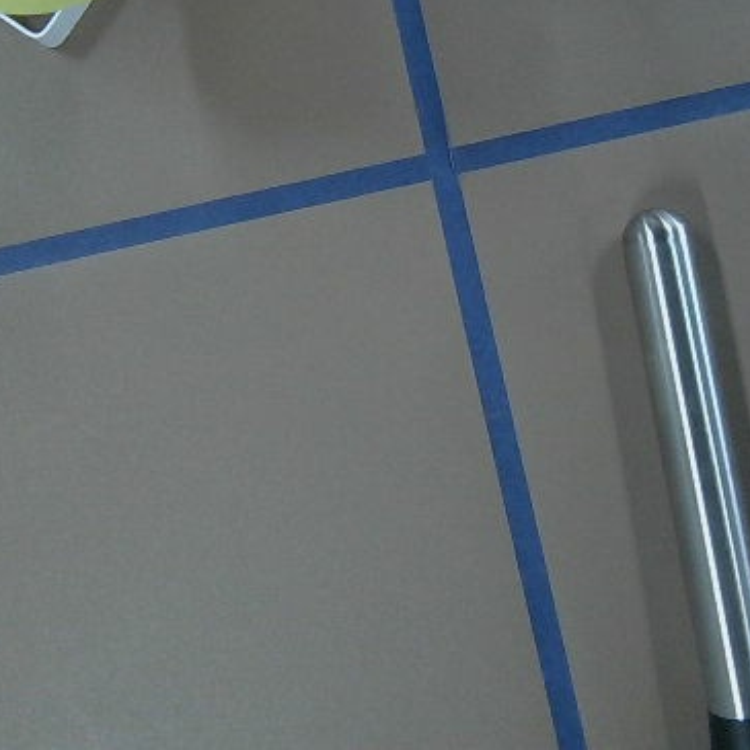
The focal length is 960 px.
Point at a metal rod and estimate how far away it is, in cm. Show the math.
Pixel: (726, 605)
Endpoints: (668, 474), (732, 462)
Size in pixels = √((732 − 668)² + (474 − 462)²) = 65 px
Physical size ≈ 2.2 cm
Distance = focal length × physical size / size in pixels = 960 × 2.2 / 65 = 32.5 cm
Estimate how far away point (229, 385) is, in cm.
34.6
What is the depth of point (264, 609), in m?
0.344
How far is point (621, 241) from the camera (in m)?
0.347
